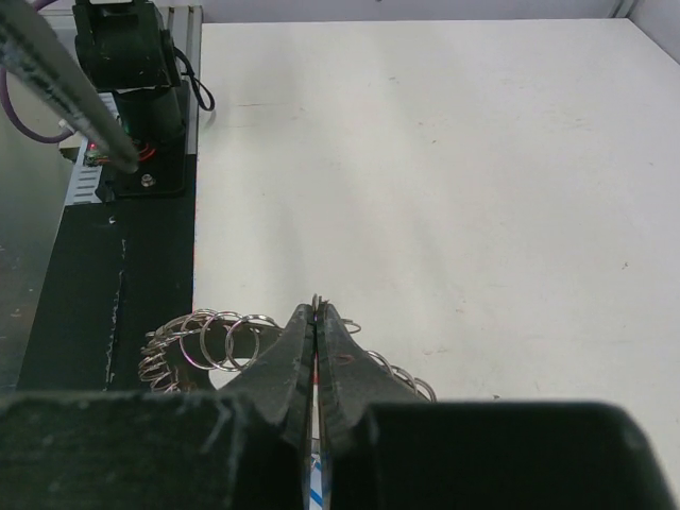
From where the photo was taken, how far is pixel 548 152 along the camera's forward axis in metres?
0.55

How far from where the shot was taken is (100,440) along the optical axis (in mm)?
31

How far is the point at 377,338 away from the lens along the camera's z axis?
1.232 feet

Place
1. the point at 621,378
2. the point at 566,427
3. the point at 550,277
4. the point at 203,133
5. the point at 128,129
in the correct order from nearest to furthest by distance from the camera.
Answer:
the point at 566,427, the point at 621,378, the point at 550,277, the point at 128,129, the point at 203,133

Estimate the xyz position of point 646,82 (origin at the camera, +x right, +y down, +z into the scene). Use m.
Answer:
(0.432, -0.244, 0.662)

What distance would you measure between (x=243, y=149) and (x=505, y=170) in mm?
292

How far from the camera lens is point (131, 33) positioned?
0.38m

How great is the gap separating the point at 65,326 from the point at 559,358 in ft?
1.31

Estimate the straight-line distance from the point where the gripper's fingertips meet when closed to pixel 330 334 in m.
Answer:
0.04

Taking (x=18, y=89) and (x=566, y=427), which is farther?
(x=18, y=89)

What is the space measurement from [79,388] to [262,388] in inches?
12.38

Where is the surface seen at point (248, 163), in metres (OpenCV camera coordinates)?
(-0.100, -0.099, 0.492)

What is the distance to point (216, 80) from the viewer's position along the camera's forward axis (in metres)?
0.58

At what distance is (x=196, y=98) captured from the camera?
549 millimetres

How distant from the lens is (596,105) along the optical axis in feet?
2.02

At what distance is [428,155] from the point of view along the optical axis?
1.716ft

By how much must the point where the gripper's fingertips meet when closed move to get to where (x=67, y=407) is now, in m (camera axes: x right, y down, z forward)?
(-0.012, -0.008, -0.117)

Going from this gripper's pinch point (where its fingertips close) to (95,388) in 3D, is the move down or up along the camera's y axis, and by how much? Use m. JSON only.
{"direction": "down", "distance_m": 0.079}

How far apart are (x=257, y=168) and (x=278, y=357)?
0.41 meters

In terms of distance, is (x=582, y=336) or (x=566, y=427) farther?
(x=582, y=336)

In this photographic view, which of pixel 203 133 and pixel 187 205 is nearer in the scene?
pixel 187 205

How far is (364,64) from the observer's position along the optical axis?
63.1 cm

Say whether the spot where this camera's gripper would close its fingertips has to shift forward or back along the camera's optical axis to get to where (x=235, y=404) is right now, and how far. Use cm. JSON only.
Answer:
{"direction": "back", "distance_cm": 11.5}

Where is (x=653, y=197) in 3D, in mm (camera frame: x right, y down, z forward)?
(344, -63, 514)

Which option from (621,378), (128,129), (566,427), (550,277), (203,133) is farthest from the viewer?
(203,133)

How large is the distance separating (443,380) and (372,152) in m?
0.27

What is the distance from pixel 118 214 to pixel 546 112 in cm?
52.6
